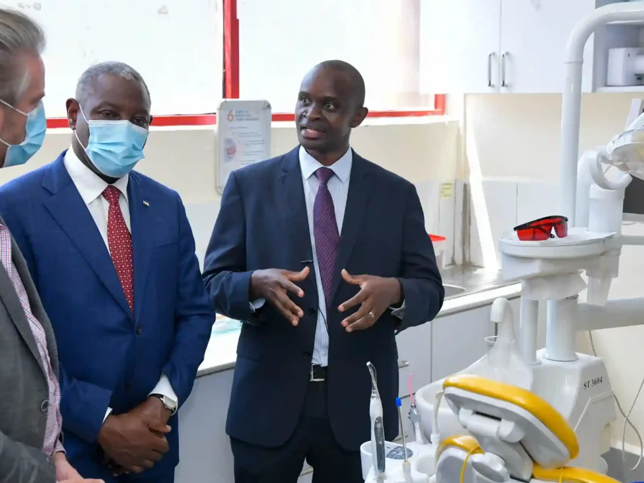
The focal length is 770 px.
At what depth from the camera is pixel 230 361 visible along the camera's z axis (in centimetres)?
229

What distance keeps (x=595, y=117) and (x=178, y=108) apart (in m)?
1.80

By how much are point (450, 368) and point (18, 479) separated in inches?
85.5

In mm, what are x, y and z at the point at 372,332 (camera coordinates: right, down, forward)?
(133, 237, 2003)

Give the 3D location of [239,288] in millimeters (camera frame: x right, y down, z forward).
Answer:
(-203, 115, 1871)

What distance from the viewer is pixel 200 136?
2807 mm

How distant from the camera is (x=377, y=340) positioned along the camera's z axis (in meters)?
2.01

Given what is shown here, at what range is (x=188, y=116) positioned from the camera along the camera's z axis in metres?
2.86

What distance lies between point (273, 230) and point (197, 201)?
35.1 inches

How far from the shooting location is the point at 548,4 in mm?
3123

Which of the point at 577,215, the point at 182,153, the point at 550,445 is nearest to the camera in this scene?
the point at 550,445

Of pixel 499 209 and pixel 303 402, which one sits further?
pixel 499 209

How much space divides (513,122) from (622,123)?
20.6 inches

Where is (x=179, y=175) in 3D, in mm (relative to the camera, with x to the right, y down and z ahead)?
(-511, -237, 2756)

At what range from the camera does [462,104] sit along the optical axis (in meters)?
3.86

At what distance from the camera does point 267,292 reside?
6.03ft

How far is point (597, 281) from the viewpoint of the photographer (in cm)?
162

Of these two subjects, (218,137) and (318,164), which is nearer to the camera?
(318,164)

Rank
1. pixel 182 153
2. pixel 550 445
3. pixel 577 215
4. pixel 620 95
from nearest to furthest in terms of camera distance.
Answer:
1. pixel 550 445
2. pixel 577 215
3. pixel 182 153
4. pixel 620 95

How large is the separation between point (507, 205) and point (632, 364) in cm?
91

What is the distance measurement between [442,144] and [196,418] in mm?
2088

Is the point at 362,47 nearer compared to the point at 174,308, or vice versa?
the point at 174,308

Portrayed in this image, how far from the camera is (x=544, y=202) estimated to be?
11.7 ft
